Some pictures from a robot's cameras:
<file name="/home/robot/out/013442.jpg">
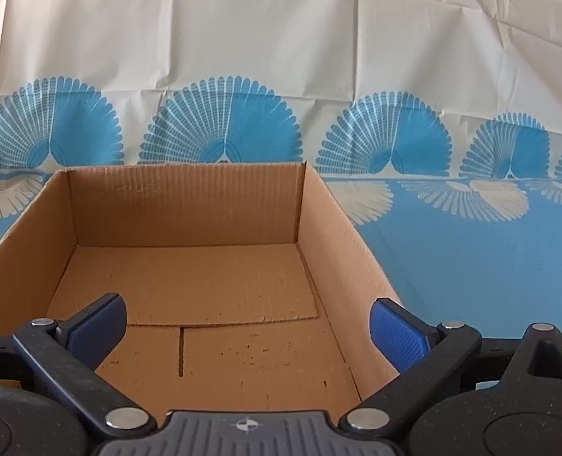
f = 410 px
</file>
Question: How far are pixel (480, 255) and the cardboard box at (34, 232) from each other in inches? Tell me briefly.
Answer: Best guess: 21.2 in.

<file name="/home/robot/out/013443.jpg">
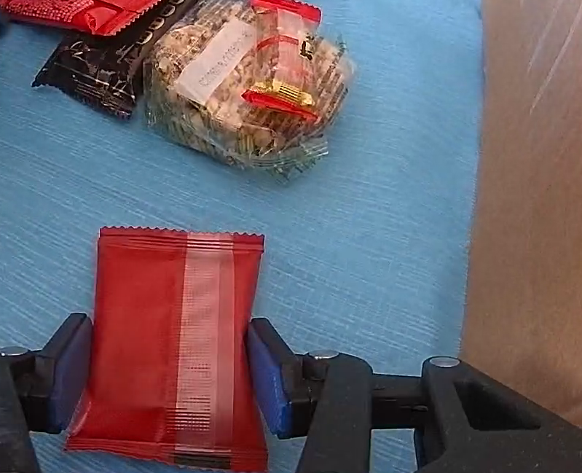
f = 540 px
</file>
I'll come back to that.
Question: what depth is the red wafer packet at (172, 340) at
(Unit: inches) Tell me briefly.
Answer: It's about 5.5 in away.

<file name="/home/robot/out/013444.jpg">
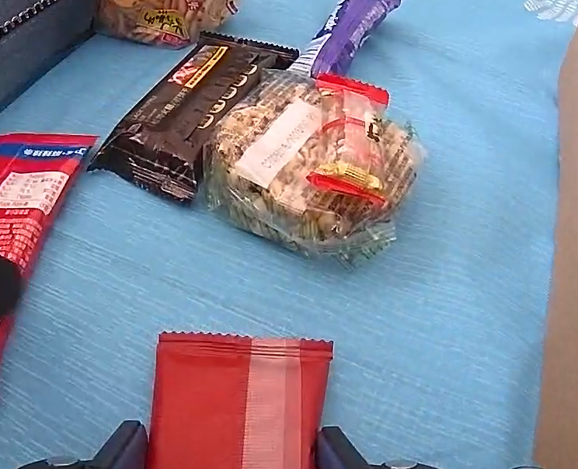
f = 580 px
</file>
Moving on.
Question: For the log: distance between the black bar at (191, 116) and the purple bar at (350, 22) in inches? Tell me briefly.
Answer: The distance is about 4.3 in.

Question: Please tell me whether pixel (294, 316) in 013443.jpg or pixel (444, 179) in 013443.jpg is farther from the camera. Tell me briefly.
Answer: Pixel (444, 179) in 013443.jpg is further away.

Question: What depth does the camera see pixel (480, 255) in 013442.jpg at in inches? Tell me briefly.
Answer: 20.5 in, roughly.

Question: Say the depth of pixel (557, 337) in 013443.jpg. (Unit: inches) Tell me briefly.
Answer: Depth: 4.6 in.

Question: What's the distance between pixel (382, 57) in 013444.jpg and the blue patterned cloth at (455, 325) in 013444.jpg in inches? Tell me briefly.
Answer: Just about 7.0 in.

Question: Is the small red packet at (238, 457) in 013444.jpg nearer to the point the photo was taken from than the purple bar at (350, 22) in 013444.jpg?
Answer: yes

